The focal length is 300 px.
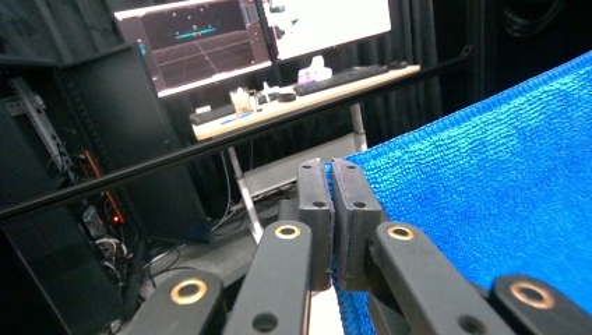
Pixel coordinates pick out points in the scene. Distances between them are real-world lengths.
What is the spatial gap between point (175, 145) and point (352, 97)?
788 mm

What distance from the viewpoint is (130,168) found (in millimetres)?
882

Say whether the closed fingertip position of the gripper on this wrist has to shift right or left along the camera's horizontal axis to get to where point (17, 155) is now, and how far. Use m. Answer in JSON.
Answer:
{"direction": "left", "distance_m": 0.935}

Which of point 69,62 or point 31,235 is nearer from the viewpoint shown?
point 31,235

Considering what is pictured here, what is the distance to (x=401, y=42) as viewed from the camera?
7.327 ft

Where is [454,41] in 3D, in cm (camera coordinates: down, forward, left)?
(-54.0, 128.1, -67.2)

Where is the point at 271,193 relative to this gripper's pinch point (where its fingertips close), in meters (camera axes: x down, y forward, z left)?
(0.175, 2.068, 0.188)

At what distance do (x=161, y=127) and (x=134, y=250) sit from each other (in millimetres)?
768

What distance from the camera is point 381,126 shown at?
2378 millimetres

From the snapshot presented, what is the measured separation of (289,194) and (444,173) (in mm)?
1944

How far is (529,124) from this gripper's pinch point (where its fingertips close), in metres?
0.141

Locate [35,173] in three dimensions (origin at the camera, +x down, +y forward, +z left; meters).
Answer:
(0.020, 1.031, 0.895)

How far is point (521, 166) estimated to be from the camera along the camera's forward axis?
173 millimetres

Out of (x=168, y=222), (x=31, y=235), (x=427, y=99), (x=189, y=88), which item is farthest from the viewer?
(x=427, y=99)

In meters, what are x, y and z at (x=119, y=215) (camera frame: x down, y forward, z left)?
(0.268, 1.692, 0.994)

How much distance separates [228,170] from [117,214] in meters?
0.659

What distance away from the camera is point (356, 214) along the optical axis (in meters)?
0.081

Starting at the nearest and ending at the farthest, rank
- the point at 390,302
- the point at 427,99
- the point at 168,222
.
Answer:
the point at 390,302, the point at 168,222, the point at 427,99

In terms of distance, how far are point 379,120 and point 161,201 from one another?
5.402 feet

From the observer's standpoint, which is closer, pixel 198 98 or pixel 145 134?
pixel 145 134

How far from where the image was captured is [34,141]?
4.750ft

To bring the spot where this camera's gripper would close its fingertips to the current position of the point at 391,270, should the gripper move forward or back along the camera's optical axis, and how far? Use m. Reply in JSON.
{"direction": "back", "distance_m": 0.049}

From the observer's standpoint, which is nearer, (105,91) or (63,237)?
(63,237)

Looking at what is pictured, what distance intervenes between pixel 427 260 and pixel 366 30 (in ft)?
5.621

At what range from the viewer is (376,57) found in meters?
2.182

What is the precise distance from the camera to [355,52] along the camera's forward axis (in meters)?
2.107

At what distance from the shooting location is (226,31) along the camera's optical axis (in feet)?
4.588
